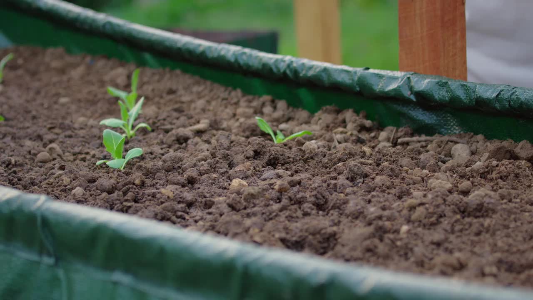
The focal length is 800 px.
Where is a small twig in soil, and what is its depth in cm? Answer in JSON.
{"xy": [430, 140], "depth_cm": 112.0}
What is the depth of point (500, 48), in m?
1.270
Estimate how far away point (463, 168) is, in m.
1.015
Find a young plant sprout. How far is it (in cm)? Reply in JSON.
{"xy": [279, 133], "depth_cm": 114.3}
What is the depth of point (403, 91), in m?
1.154
